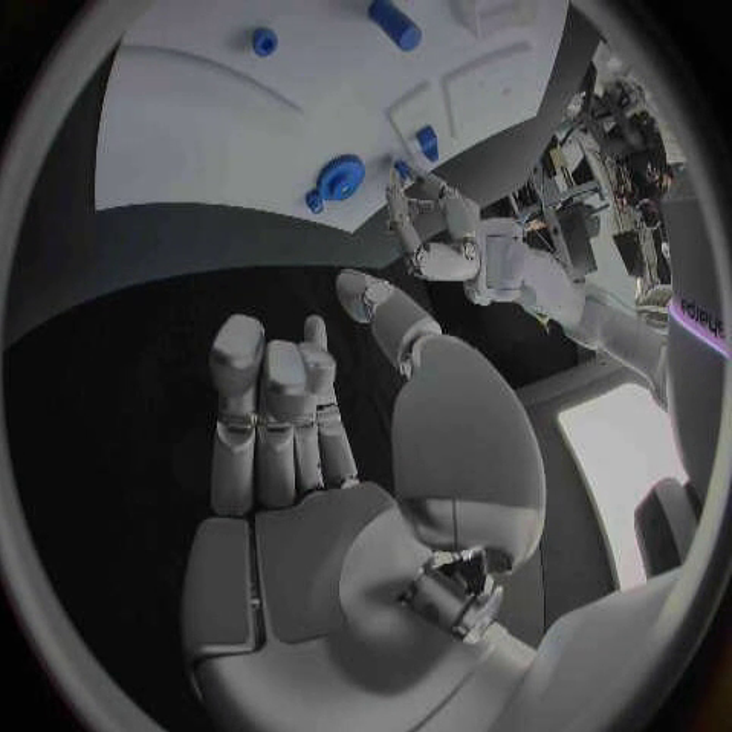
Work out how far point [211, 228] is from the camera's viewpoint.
About 18.0 centimetres.

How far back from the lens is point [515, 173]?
About 37.3 centimetres.

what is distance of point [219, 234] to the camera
About 19.7 centimetres.

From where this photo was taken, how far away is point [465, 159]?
About 28.1 centimetres.

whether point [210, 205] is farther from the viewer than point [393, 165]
Nope.

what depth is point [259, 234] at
About 24.8 centimetres.

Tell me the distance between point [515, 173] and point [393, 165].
About 42.6 centimetres.

